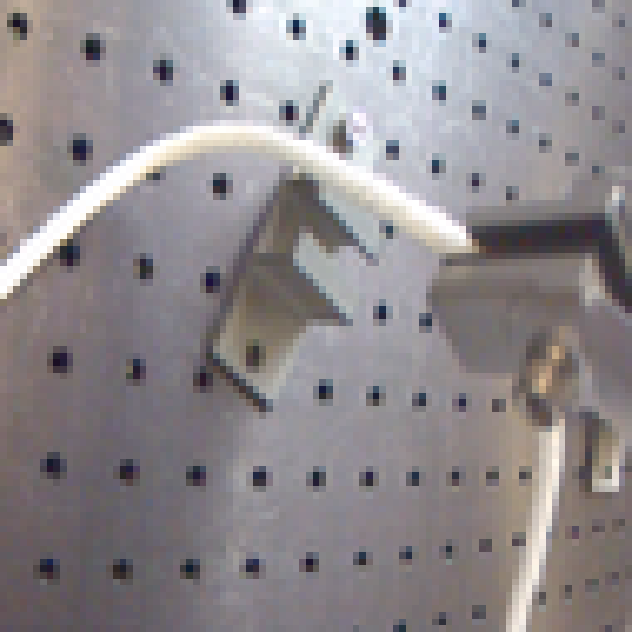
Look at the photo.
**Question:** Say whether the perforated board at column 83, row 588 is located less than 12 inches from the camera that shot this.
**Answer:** Yes

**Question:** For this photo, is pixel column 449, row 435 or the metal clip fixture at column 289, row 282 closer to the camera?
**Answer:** metal clip fixture at column 289, row 282

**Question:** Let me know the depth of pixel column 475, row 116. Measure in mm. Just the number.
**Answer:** 312

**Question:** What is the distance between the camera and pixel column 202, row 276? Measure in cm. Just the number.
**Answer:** 23.1

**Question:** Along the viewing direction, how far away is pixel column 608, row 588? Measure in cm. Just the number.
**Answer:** 38.2

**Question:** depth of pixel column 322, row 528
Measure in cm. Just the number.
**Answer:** 26.0

